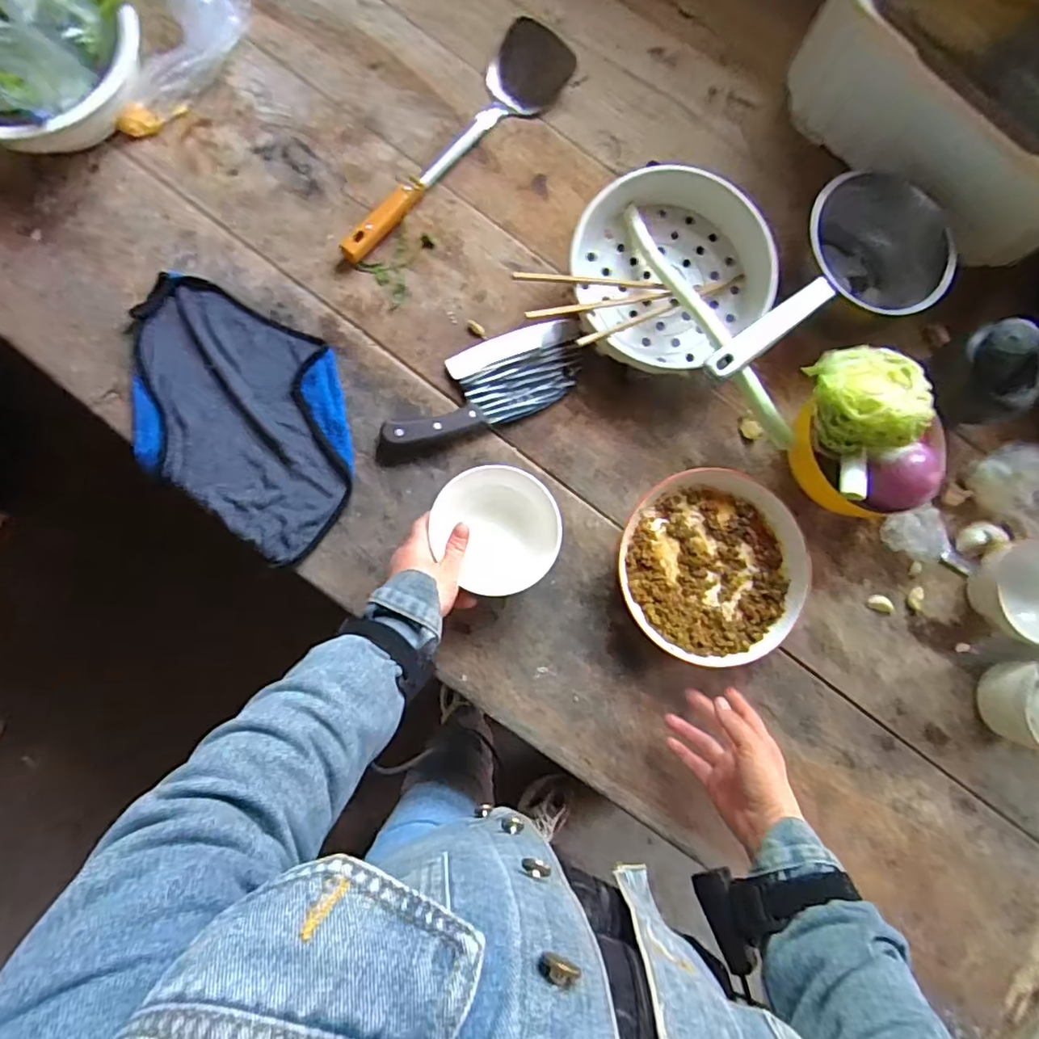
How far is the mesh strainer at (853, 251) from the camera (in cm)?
61.7
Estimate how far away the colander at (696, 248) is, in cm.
63.3
